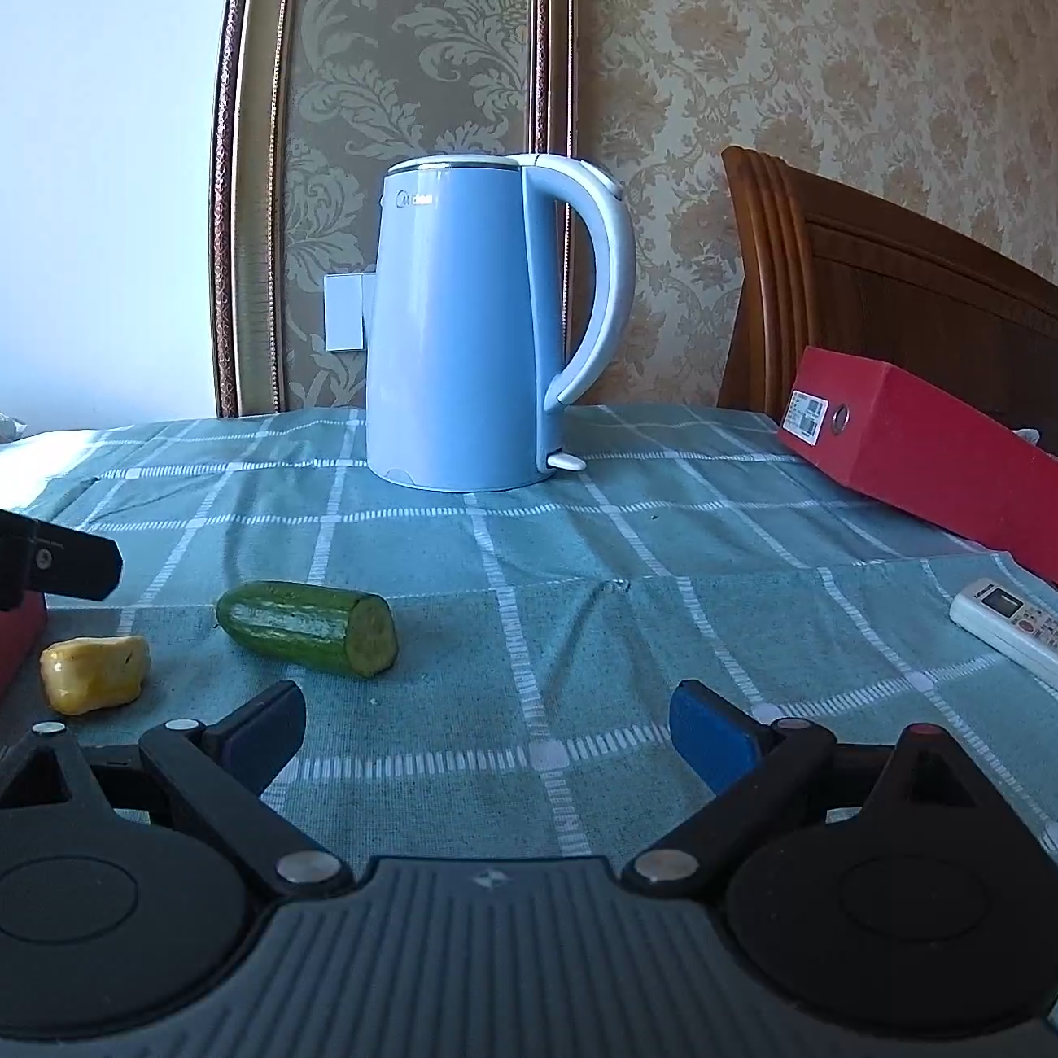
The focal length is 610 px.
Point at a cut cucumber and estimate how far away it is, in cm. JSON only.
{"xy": [333, 630], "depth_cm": 21.7}
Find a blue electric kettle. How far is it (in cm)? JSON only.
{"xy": [469, 383], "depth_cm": 39.4}
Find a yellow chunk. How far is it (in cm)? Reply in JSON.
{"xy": [85, 674], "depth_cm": 18.5}
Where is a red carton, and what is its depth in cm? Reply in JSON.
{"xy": [894, 439], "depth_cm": 35.5}
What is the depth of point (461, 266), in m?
0.368
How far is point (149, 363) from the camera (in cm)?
63.5
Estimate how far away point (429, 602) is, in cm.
27.8
